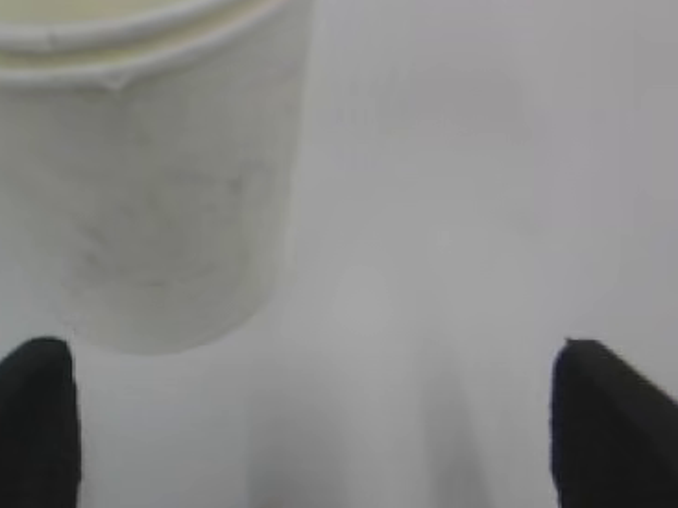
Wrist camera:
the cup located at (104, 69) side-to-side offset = Left: 3 cm
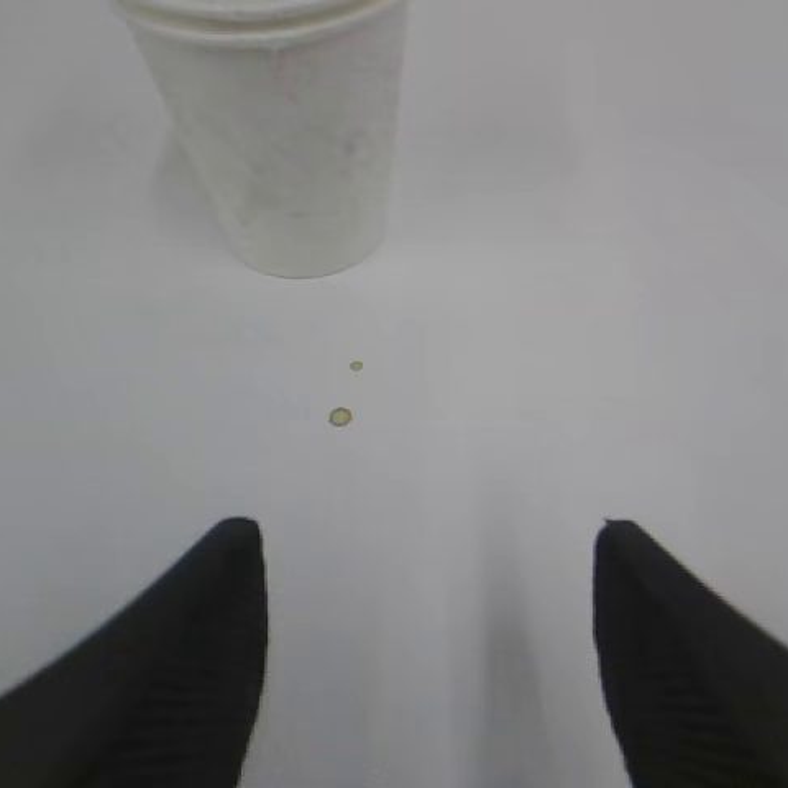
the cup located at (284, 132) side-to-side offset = Left: 4 cm
